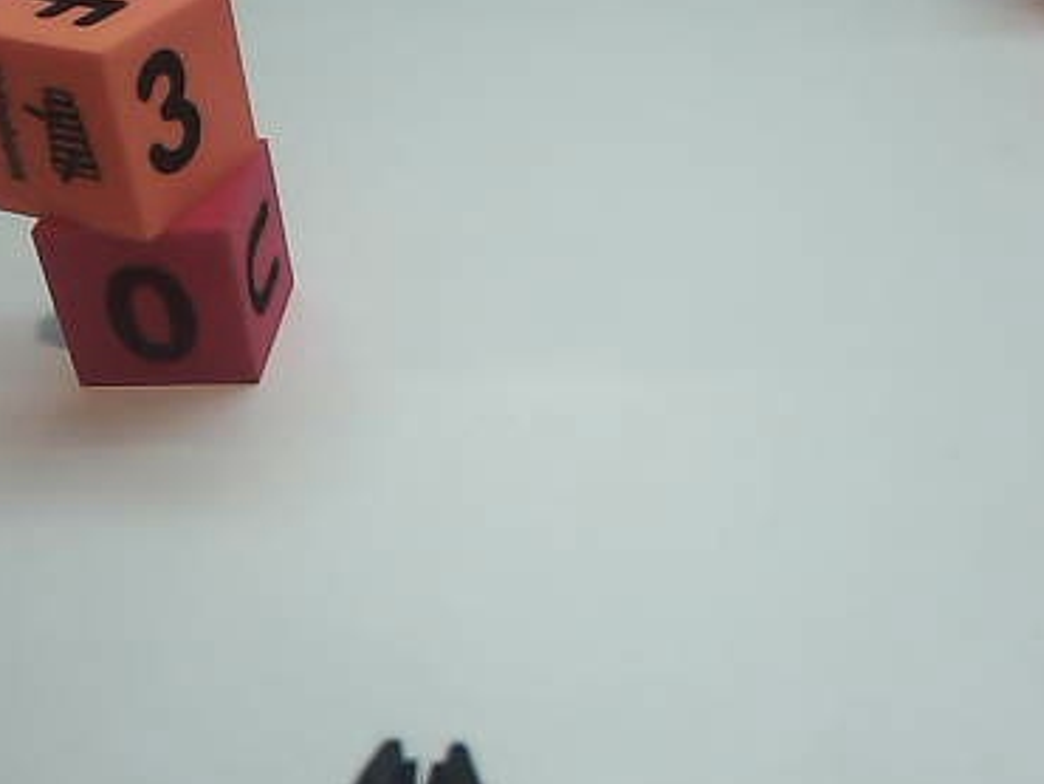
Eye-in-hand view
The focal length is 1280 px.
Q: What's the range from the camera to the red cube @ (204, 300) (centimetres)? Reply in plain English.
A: The camera sees the red cube @ (204, 300) at a depth of 33.7 centimeters.
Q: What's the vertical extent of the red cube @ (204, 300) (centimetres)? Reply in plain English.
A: As it sits, the red cube @ (204, 300) is 5.0 centimeters tall.
